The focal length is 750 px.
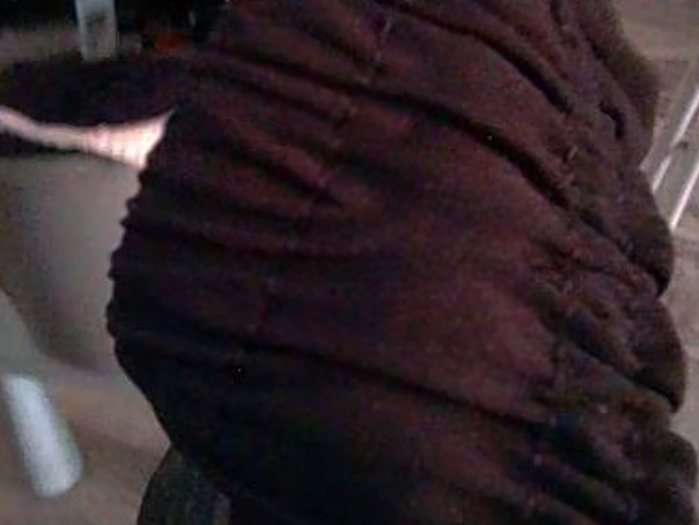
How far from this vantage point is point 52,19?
18.7 cm

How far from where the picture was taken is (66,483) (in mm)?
906

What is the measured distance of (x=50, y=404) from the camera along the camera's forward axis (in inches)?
33.31

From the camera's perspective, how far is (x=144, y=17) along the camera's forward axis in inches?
7.66

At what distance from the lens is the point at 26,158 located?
456 millimetres

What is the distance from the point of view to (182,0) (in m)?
0.19

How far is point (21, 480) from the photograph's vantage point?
935 mm
